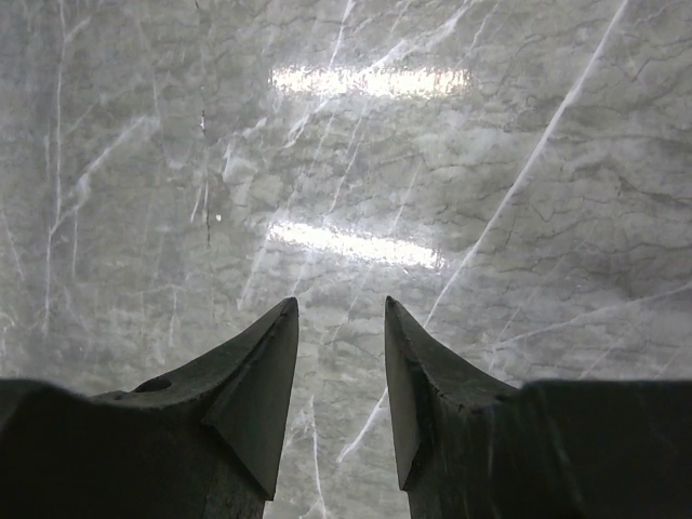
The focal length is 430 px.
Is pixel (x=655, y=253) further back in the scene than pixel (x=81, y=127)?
No.
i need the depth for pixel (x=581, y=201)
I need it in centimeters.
18.0
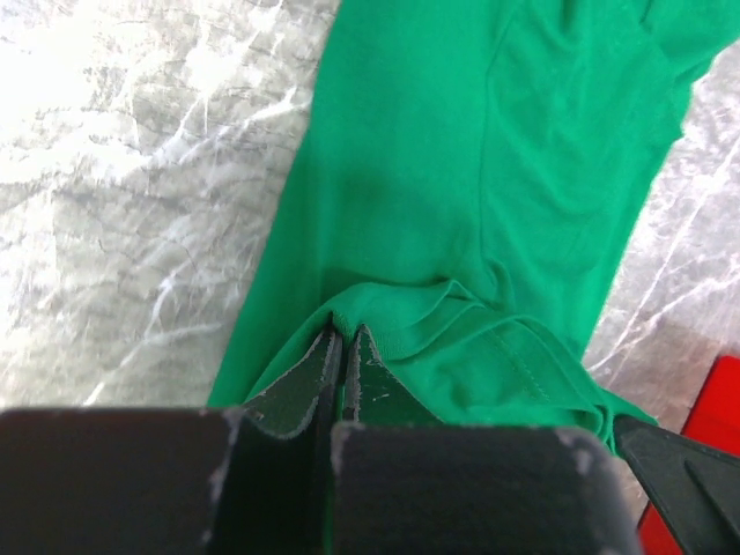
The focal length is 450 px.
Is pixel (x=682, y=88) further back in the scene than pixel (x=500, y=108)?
Yes.
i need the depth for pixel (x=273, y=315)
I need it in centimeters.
18.7
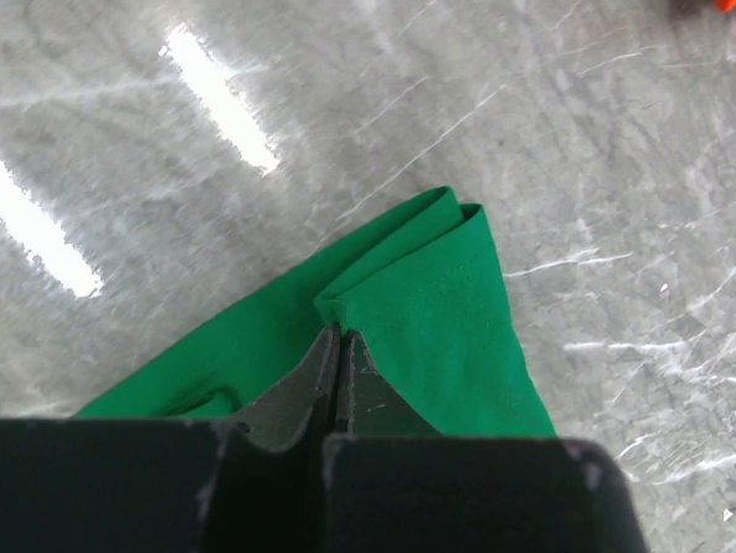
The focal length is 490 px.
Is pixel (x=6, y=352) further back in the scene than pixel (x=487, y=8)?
No.
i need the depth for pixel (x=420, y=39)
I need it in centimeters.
18.7
